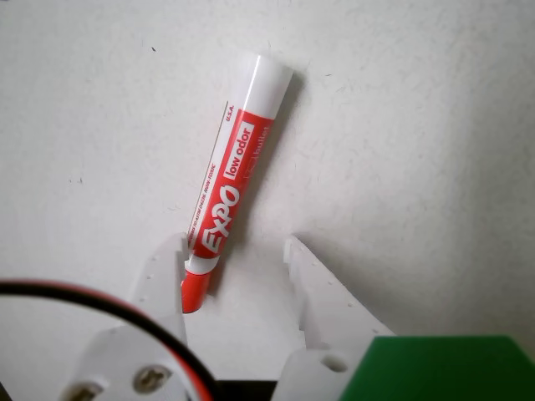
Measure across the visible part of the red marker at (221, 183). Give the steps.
Physical size ≈ 1.6 cm
Edges: (205, 177), (244, 192)
Apparent size = √((244 - 205)² + (192 - 177)²) = 42 px
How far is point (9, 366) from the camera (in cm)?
25.6
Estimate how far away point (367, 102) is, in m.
0.106
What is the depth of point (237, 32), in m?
0.110
